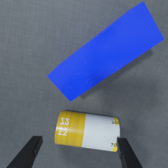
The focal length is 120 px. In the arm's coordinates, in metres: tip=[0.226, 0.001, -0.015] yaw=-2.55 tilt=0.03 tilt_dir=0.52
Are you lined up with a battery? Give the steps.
Battery: at (87, 131)
Going straight down, the gripper lands at: (79, 137)
Gap right in the image ≈ 0.008 m
Gap up in the image ≈ 0.004 m
Image right, in the arm's axes = (cos(yaw), sin(yaw)) = (cos(-2.55), sin(-2.55)) = (-0.830, -0.558)
Image up, in the arm's axes = (-sin(yaw), cos(yaw)) = (0.558, -0.830)
Move = gap right · image right + gap up · image up = 0.008 · (-0.830, -0.558) + 0.004 · (0.558, -0.830) = (-0.004, -0.008) m
Target = tip + move = (0.226, 0.001) + (-0.004, -0.008) = (0.222, -0.007) m
Length of the move = √((-0.004)² + (-0.008)²) = 0.009 m
Lined up (within 0.02 m)? 0.009 < 0.02, so yes
